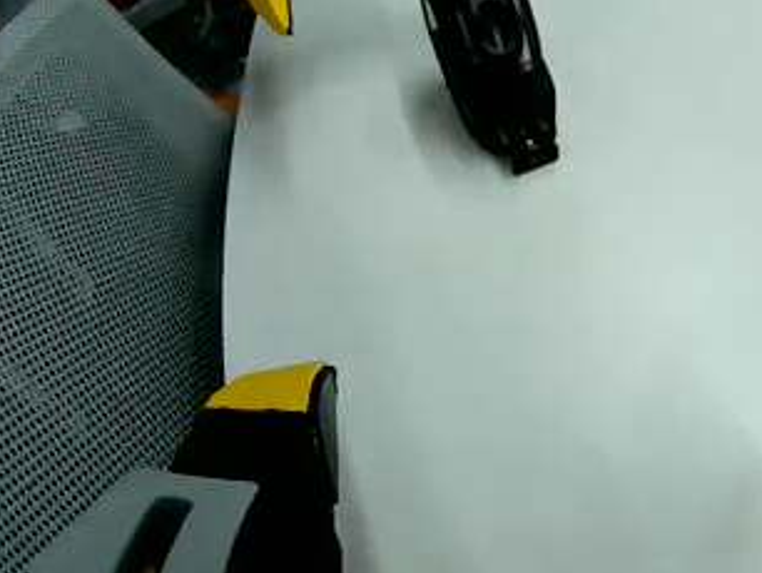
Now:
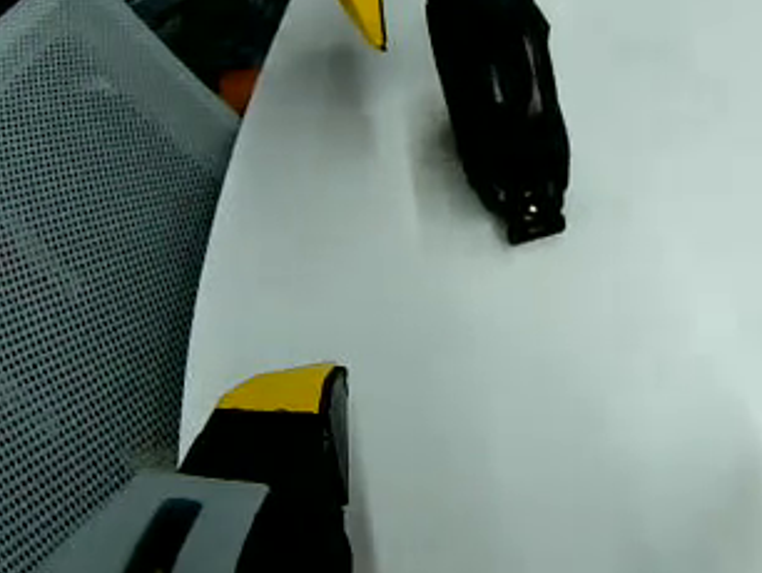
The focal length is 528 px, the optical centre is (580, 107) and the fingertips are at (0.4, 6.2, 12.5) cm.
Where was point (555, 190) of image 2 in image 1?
[547, 126]
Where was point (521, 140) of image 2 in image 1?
[515, 86]
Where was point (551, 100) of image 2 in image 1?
[537, 51]
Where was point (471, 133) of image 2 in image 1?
[471, 86]
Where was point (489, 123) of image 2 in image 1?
[486, 75]
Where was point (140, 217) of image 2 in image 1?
[148, 221]
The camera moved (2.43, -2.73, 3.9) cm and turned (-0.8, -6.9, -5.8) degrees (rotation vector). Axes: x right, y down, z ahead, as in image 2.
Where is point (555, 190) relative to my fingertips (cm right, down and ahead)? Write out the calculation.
In image 1: (547, 126)
Lens distortion: small
Without the rotation = (547, 126) rotated by (0.8, 6.9, 5.8) degrees = (609, 118)
Shift in y = 118 − 190 = -72 px
Pixels from centre = 118 − 107 = 11 px
Depth = (focal length × move down − pixels from centre × move ahead) ÷ shift = (528 × (-2.73) − 11 × 3.9) ÷ (-72) = (-1441.44 − 42.9) ÷ (-72) = -1484.34 ÷ (-72) = 20.6 cm
Right of the camera = (x − centre x) × depth ÷ focal length = (555 − 580) × 20.6 ÷ 528 = -1.0 cm
Down from the camera = (y − centre y) × depth ÷ focal length = (190 − 107) × 20.6 ÷ 528 = 3.2 cm
Offset = (right, down, depth) − fingertips = (-1.0, 3.2, 20.6) − (0.4, 6.2, 12.5) = (-1.4, -3.0, 8.1) cm
Would closing now pinch that exact spot? no
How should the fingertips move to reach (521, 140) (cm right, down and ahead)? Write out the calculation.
In image 1: (515, 86)
Lens distortion: small
Without the rotation = (515, 86) rotated by (0.8, 6.9, 5.8) degrees = (582, 76)
Shift in y = 76 − 140 = -64 px
Pixels from centre = 76 − 107 = -31 px
Depth = (focal length × move down − pixels from centre × move ahead) ÷ shift = (528 × (-2.73) − (-31) × 3.9) ÷ (-64) = (-1441.44 − (-120.9)) ÷ (-64) = -1320.54 ÷ (-64) = 20.6 cm
Right of the camera = (x − centre x) × depth ÷ focal length = (521 − 580) × 20.6 ÷ 528 = -2.3 cm
Down from the camera = (y − centre y) × depth ÷ focal length = (140 − 107) × 20.6 ÷ 528 = 1.3 cm
Offset = (right, down, depth) − fingertips = (-2.3, 1.3, 20.6) − (0.4, 6.2, 12.5) = (-2.7, -4.9, 8.1) cm
Would closing now pinch that exact spot? no
